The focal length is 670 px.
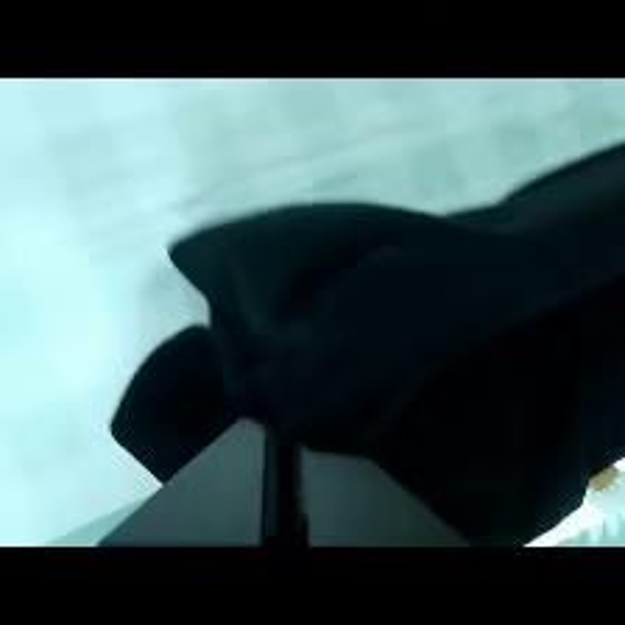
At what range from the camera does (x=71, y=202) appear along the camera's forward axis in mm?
413

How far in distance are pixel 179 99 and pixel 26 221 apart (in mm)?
127

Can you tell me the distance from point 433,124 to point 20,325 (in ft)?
1.031

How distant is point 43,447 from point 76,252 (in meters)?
0.119

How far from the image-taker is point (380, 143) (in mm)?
474

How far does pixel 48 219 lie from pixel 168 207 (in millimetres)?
73

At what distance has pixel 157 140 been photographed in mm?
432

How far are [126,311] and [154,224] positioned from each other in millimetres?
58

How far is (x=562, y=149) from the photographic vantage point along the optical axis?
51.4 centimetres

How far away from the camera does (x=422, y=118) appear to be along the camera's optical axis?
0.484m

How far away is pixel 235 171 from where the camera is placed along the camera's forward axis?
44.4 cm

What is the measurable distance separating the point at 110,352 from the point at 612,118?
1.385 feet

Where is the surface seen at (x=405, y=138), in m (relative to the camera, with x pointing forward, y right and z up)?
(0.479, 0.082, 0.133)

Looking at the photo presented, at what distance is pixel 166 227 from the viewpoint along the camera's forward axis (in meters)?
0.428

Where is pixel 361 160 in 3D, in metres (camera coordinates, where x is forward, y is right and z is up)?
(0.469, 0.049, 0.114)

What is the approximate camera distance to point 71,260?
1.344ft

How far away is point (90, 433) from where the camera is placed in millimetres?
405

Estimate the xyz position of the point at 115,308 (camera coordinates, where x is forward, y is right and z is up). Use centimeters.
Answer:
(41.5, -10.9, 0.9)
